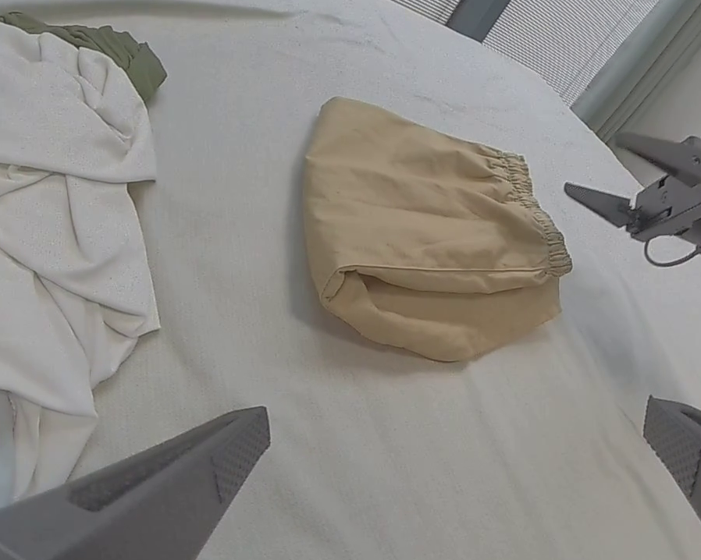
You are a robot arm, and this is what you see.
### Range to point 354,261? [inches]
10.0 in, roughly.

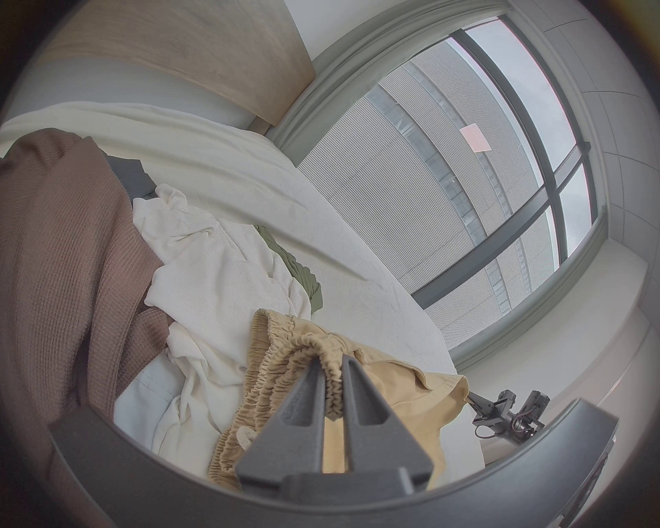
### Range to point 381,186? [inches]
41.6 in, roughly.

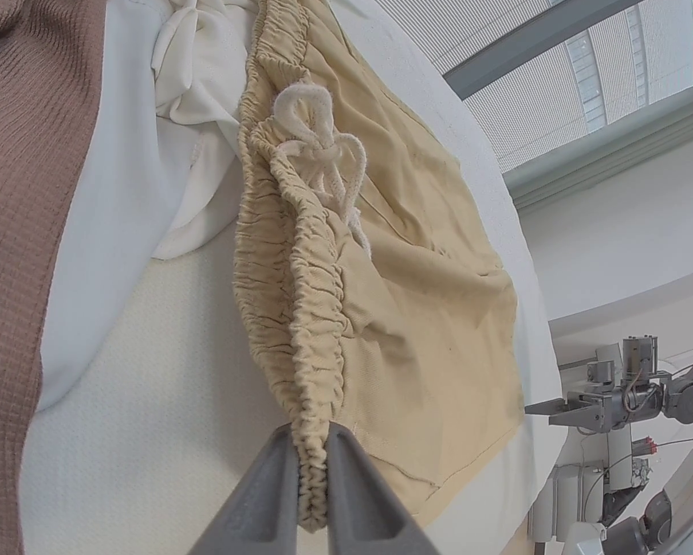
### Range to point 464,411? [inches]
10.0 in, roughly.

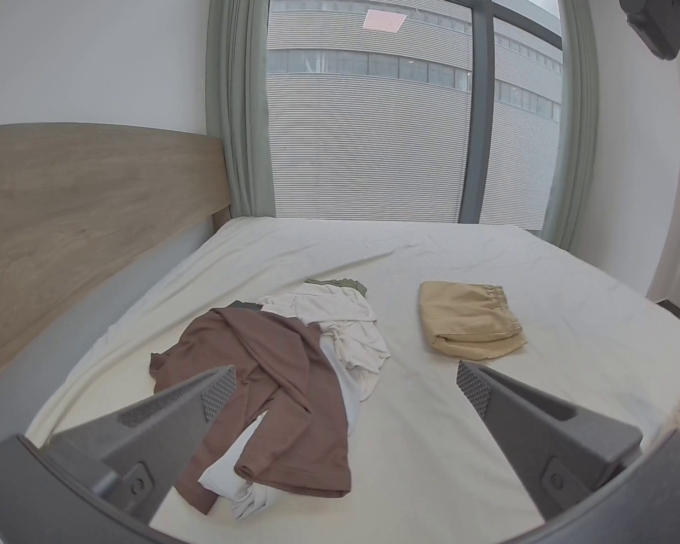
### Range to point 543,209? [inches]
58.3 in, roughly.

